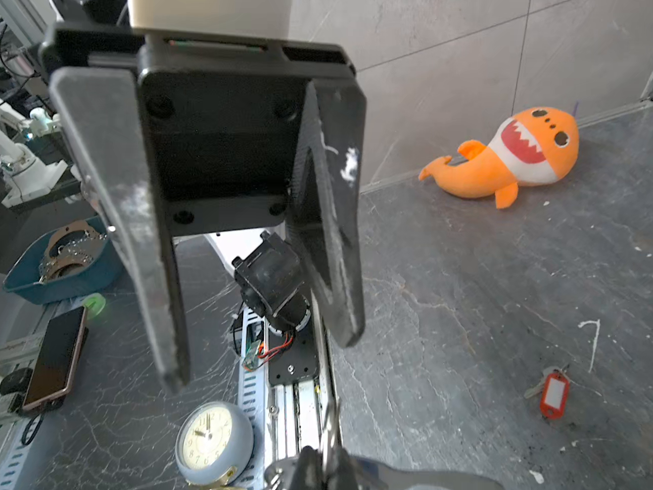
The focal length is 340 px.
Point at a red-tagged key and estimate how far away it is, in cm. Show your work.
Position in the image: (558, 385)
Endpoints: (549, 418), (560, 373)
Apparent size = sqrt((560 - 549)^2 + (418 - 373)^2) = 46 px
Actual size: about 4.9 cm
Depth = focal length * actual size / apparent size = 340 * 4.9 / 46 = 36.2 cm
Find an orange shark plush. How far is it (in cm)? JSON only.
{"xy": [528, 155], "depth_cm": 51.1}
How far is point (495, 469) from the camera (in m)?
0.349
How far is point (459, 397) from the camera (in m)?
0.399
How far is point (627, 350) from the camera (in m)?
0.384
